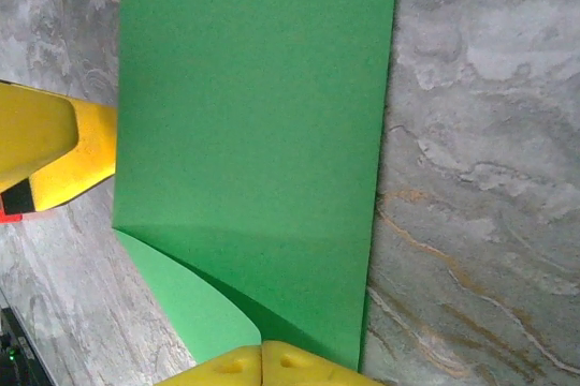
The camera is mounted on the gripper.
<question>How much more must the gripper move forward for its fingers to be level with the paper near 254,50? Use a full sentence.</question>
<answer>To be level with the paper near 254,50, the gripper must still advance 6.7 cm.</answer>
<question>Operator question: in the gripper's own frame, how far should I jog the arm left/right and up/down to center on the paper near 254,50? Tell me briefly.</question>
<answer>Move 0.2 cm left and 6.0 cm up.</answer>
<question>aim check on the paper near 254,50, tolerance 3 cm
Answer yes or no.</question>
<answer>no</answer>
